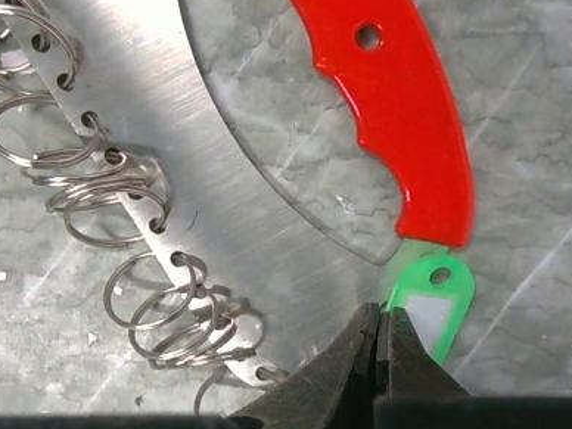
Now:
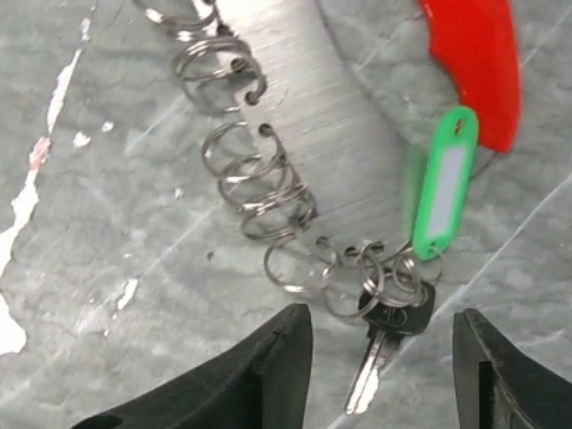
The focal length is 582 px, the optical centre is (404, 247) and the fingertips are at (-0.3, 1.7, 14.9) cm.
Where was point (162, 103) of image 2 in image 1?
[58, 243]
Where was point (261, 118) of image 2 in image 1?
[172, 245]
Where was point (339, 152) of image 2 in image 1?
[270, 270]
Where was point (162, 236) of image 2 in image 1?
[82, 386]
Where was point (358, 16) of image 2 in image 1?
[270, 113]
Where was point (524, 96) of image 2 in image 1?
[478, 179]
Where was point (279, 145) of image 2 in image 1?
[195, 273]
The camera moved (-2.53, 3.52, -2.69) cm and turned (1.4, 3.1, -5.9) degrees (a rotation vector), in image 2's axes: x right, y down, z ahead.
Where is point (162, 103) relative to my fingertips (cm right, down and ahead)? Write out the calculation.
Match in image 1: (58, 243)
Lens distortion: small
Without the rotation = (58, 243) rotated by (-1.4, -3.1, 5.9) degrees = (16, 219)
Parallax in x = 16 - 162 = -146 px
Pixels from centre = 16 - 404 = -388 px
Depth = (focal length * move right - pixels from centre * move ahead) / parallax = (582 * (-2.53) - (-388) * (-2.69)) / (-146) = (-1472.46 - 1043.72) / (-146) = -2516.18 / (-146) = 17.2 cm
Right of the camera = (x - centre x) * depth / focal length = (162 - 404) * 17.2 / 582 = -7.2 cm
Down from the camera = (y - centre y) * depth / focal length = (103 - 247) * 17.2 / 582 = -4.3 cm
Offset = (right, down, depth) - fingertips = (-7.2, -4.3, 17.2) - (-0.3, 1.7, 14.9) = (-6.9, -6.0, 2.3) cm
Would the fingertips close on that exact spot? no
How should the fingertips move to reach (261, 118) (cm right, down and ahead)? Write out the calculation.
Match in image 1: (172, 245)
Lens distortion: small
Without the rotation = (172, 245) rotated by (-1.4, -3.1, 5.9) degrees = (136, 233)
Parallax in x = 136 - 261 = -125 px
Pixels from centre = 136 - 404 = -268 px
Depth = (focal length * move right - pixels from centre * move ahead) / parallax = (582 * (-2.53) - (-268) * (-2.69)) / (-125) = (-1472.46 - 720.92) / (-125) = -2193.38 / (-125) = 17.5 cm
Right of the camera = (x - centre x) * depth / focal length = (261 - 404) * 17.5 / 582 = -4.3 cm
Down from the camera = (y - centre y) * depth / focal length = (118 - 247) * 17.5 / 582 = -3.9 cm
Offset = (right, down, depth) - fingertips = (-4.3, -3.9, 17.5) - (-0.3, 1.7, 14.9) = (-4.0, -5.6, 2.6) cm
Would the fingertips close on that exact spot? no
